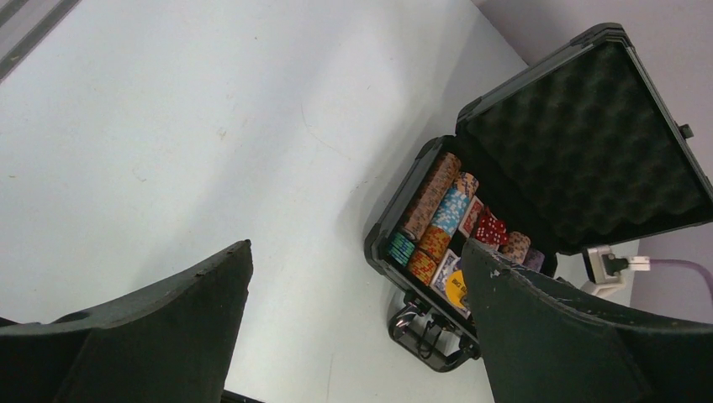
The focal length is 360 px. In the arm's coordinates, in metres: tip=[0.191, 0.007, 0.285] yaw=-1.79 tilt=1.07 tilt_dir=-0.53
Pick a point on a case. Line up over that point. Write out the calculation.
Case: at (567, 142)
Where the gripper would land: (229, 246)
Error right in the picture ≈ 0.403 m
Error up in the picture ≈ 0.139 m
Picture right, in the arm's axes = (cos(yaw), sin(yaw)) = (cos(-1.79), sin(-1.79)) = (-0.217, -0.976)
Picture up, in the arm's axes = (-sin(yaw), cos(yaw)) = (0.976, -0.217)
Move = error right × picture right + error up × picture up = 0.403 × (-0.217, -0.976) + 0.139 × (0.976, -0.217) = (0.048, -0.423) m
Target = tip + move = (0.191, 0.007) + (0.048, -0.423) = (0.239, -0.416) m
Distance to move = √(0.048² + (-0.423)²) = 0.426 m
Lined up before moving (within 0.02 m)? 0.426 ≥ 0.02, so no
